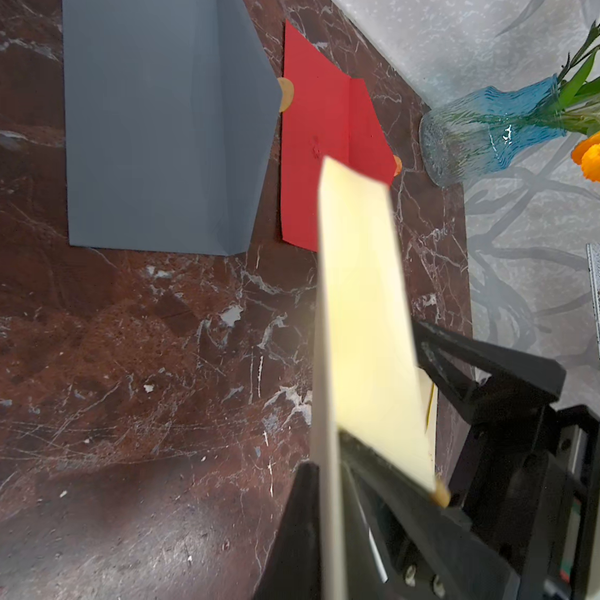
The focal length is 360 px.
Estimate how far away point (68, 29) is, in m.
0.220
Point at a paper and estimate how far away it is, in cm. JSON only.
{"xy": [174, 95], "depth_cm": 27.0}
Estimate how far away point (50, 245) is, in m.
0.203
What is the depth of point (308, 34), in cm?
40.4
